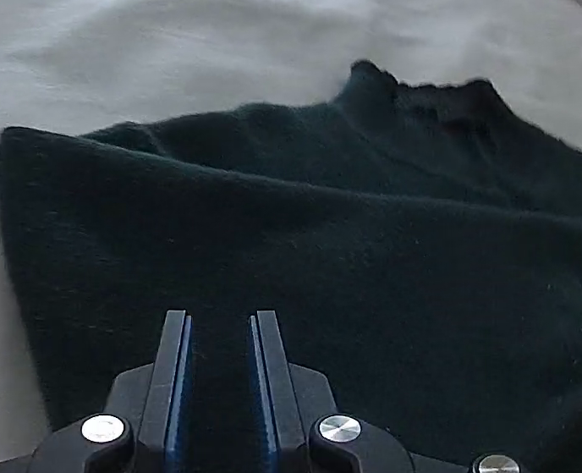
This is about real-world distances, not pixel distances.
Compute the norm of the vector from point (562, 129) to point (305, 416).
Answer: 43.2 centimetres
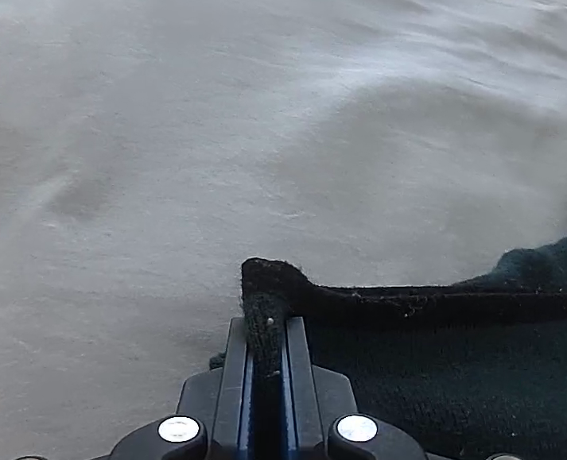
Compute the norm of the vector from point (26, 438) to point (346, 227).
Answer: 12.7 centimetres
